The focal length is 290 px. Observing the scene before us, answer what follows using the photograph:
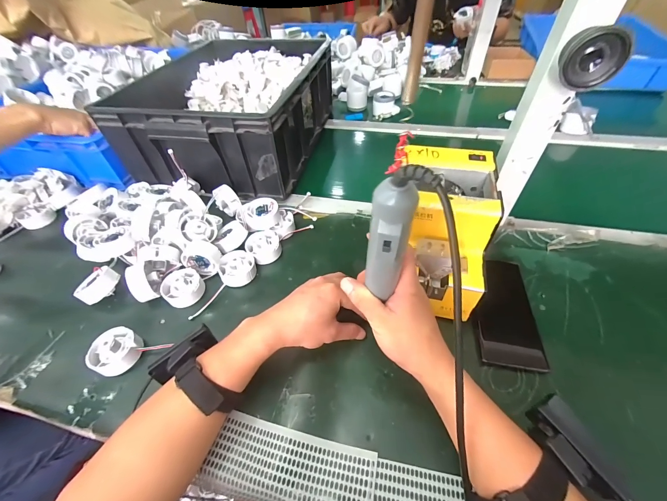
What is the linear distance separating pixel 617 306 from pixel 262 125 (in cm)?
56.9

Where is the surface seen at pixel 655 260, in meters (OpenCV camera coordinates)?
(0.478, 0.015, 0.431)

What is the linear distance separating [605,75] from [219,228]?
0.53m

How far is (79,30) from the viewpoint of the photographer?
3.138 ft

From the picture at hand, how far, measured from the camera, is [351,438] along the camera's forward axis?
306 millimetres

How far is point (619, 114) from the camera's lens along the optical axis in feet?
2.92

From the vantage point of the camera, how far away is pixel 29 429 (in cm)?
54.7

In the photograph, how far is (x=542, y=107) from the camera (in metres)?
0.34

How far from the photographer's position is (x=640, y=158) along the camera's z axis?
39.14 inches

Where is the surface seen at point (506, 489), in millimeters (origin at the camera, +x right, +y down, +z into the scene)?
(130, 180, 218)

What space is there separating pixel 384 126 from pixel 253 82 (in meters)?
0.35

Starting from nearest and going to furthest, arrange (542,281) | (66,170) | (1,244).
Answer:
(542,281) < (1,244) < (66,170)

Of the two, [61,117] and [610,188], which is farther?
[610,188]

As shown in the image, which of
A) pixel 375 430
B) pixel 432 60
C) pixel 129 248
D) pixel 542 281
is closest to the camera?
pixel 375 430

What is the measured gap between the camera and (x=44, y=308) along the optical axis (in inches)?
17.61

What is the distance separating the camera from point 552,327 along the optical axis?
1.222 feet

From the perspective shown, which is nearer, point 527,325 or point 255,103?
point 527,325

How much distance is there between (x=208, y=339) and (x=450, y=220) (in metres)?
0.30

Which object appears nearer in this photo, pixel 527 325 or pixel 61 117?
pixel 527 325

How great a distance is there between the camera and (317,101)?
2.331ft

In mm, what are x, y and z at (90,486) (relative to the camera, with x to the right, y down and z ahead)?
(-205, 199, 245)

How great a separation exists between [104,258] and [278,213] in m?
0.29

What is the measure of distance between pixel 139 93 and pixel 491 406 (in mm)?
814
